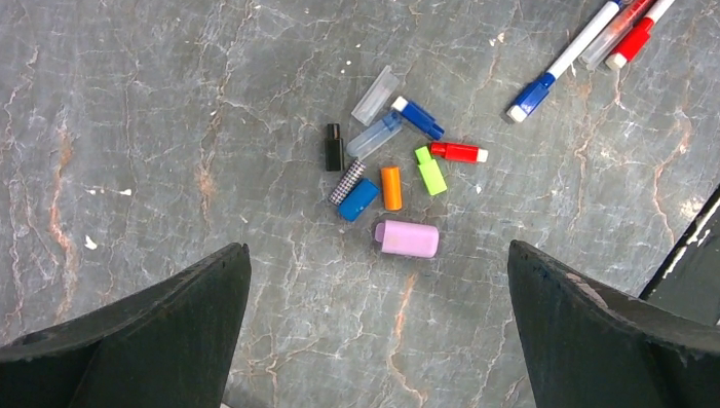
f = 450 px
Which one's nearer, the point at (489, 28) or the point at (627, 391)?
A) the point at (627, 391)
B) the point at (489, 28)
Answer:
A
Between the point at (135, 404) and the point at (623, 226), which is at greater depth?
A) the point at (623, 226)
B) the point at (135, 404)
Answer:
A
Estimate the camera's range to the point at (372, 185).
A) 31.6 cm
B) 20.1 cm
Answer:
A
